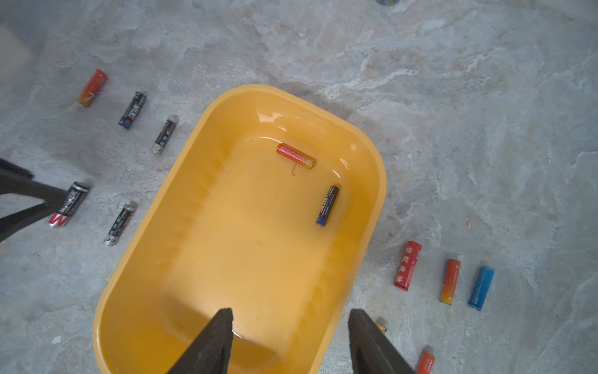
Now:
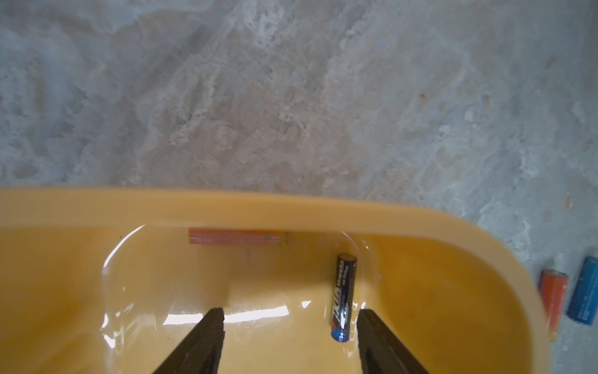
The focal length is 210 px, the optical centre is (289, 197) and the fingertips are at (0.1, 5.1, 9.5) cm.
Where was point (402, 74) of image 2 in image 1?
[380, 128]
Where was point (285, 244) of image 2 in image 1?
[310, 169]
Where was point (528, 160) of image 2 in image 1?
[441, 189]
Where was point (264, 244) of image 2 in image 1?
[302, 163]
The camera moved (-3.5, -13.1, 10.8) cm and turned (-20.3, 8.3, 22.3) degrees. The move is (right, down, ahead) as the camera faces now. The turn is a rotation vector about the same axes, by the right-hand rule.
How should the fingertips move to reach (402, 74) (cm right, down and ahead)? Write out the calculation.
In image 1: (380, 128)
Lens distortion: small
Without the rotation = (380, 128) rotated by (20.3, -8.3, -22.3) degrees = (309, 6)
Parallax in x = 309 - 402 = -93 px
Pixels from centre = 309 - 289 = 20 px
Depth = (focal length · move right - pixels from centre · move ahead) / parallax = (210 · (-3.5) - 20 · 10.8) / (-93) = (-735 - 216) / (-93) = -951 / (-93) = 10.2 cm
Right of the camera ≈ 5.5 cm
Down from the camera ≈ -5.6 cm
From the fingertips = (right, down, depth) - fingertips = (5.5, -5.6, 10.2) - (0.1, 5.1, 9.5) = (5.4, -10.7, 0.7) cm
Between the fingers? no
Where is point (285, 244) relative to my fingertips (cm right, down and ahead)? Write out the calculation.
In image 1: (310, 169)
Lens distortion: small
Without the rotation = (310, 169) rotated by (20.3, -8.3, -22.3) degrees = (251, 87)
Parallax in y = 87 - 244 = -157 px
Pixels from centre = 87 - 197 = -110 px
Depth = (focal length · move down - pixels from centre · move ahead) / parallax = (210 · (-13.1) - (-110) · 10.8) / (-157) = (-2751 - (-1188)) / (-157) = -1563 / (-157) = 10.0 cm
Right of the camera ≈ -0.2 cm
Down from the camera ≈ 2.0 cm
From the fingertips = (right, down, depth) - fingertips = (-0.2, 2.0, 10.0) - (0.1, 5.1, 9.5) = (-0.3, -3.1, 0.5) cm
Between the fingers? no
